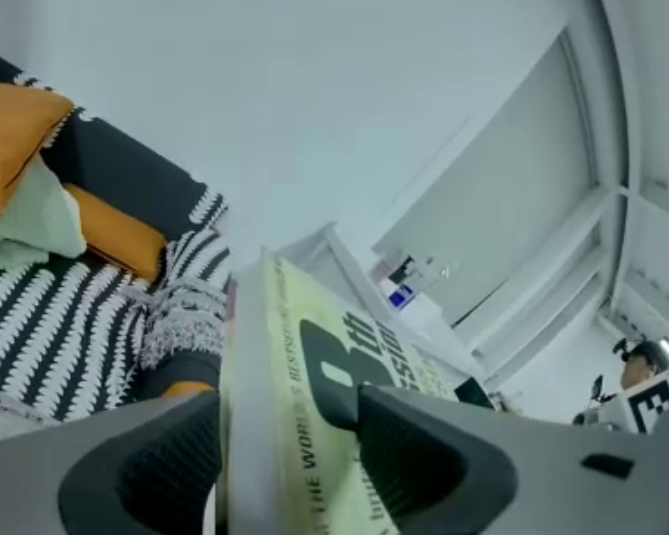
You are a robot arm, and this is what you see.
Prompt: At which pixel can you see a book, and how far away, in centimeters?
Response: (306, 479), 7 cm

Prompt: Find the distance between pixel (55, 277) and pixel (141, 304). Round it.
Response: Somewhere around 22 cm.

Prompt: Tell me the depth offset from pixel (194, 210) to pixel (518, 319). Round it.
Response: Around 204 cm, I think.

